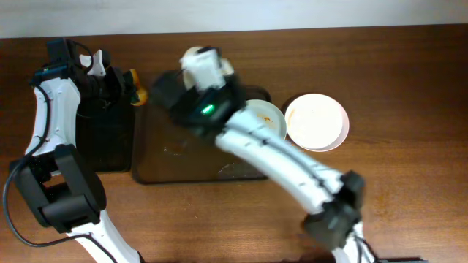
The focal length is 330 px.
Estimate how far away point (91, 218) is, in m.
0.53
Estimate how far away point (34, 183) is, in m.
0.48
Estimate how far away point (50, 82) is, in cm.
60.1
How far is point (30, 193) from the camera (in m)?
0.49
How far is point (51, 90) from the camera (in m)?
0.58
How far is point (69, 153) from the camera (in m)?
0.48
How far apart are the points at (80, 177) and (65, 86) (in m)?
0.19
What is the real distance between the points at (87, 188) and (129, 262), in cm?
22.5
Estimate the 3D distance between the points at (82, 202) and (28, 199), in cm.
7.4
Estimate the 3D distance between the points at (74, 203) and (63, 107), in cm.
16.6
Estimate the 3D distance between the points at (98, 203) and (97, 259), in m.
0.15
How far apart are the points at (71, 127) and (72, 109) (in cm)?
4.6
